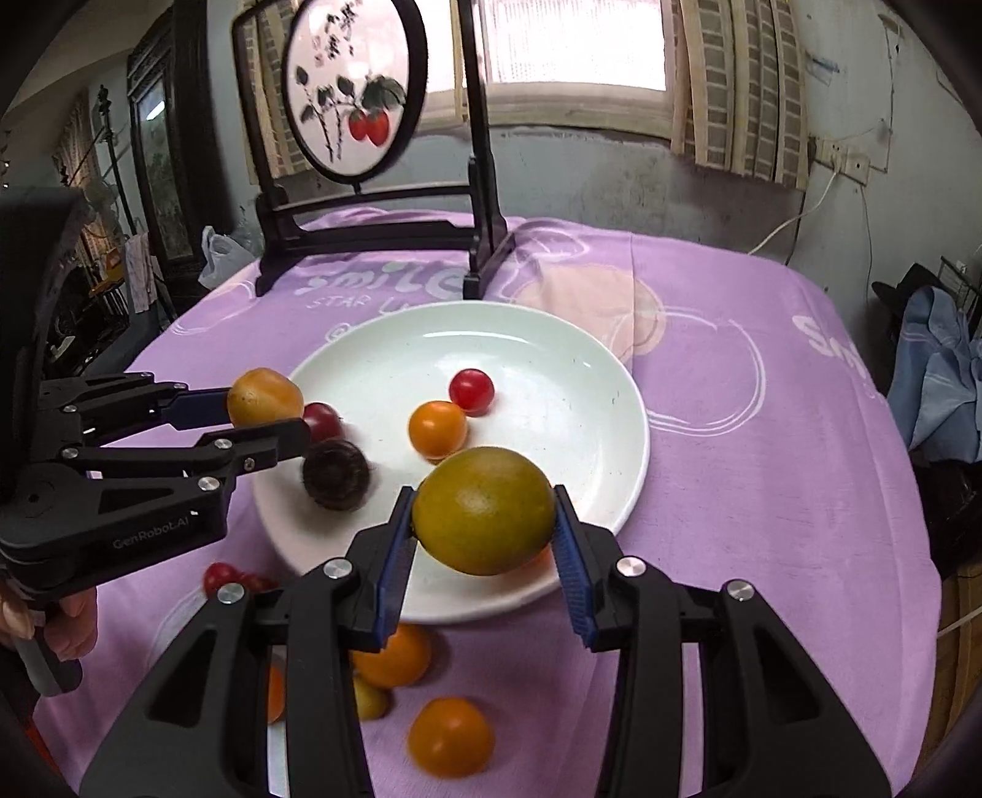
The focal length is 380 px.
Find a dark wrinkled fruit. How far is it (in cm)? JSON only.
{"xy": [336, 466], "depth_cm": 20.6}
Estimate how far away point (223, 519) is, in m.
0.086
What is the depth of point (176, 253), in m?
1.190
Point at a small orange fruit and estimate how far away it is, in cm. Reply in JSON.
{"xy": [400, 663], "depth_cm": 13.1}
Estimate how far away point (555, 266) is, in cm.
39.7
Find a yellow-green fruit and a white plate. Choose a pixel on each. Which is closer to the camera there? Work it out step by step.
Yellow-green fruit: pixel (485, 505), depth ≈ 9.2 cm
White plate: pixel (568, 406), depth ≈ 25.9 cm
Depths: 9.2 < 25.9
Answer: yellow-green fruit
